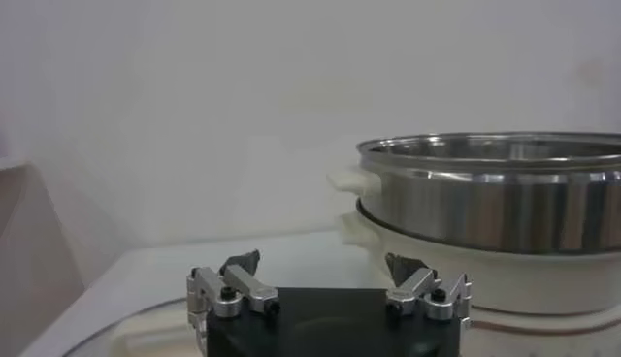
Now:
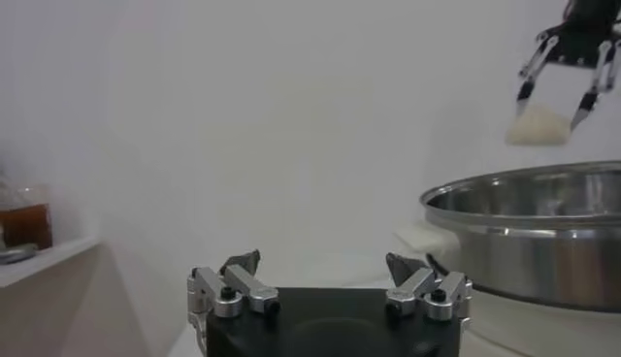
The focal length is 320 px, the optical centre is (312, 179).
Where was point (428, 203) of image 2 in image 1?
[367, 150]
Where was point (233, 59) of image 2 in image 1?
out of view
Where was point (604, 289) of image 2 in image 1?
[503, 232]
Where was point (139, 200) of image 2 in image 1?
[75, 123]
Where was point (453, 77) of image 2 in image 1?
[421, 36]
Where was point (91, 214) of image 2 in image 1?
[18, 132]
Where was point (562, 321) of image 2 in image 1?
[463, 261]
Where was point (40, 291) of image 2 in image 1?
out of view
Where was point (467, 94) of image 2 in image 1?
[432, 57]
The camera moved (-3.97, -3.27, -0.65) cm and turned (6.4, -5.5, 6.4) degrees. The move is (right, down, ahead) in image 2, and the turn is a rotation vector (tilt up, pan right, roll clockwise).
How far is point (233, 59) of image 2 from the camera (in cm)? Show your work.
In image 1: out of view, so can't triangulate
Depth ~ 63.9 cm
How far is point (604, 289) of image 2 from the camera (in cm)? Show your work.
In image 1: (503, 232)
Lens distortion: small
With the camera's turn undone = (503, 232) rotated by (-6.4, 5.5, -6.4) degrees = (560, 249)
Shift in x = 560 - 604 = -44 px
Pixels from centre = 560 - 312 = 248 px
Depth = (focal length * move right - pixels from centre * move ahead) / shift = (320 * (-3.97) - 248 * (-0.65)) / (-44) = (-1270.4 - (-161.2)) / (-44) = -1109.2 / (-44) = 25.2 cm
